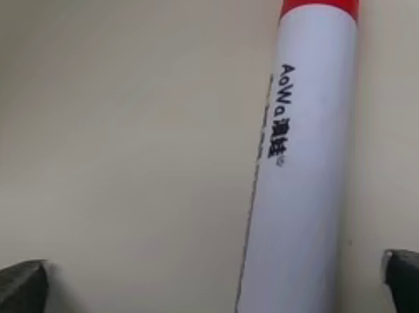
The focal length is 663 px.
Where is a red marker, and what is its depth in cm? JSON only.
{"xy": [294, 259], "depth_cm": 9.8}
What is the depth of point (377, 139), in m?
0.114
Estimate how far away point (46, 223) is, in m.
0.109
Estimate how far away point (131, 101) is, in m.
0.116
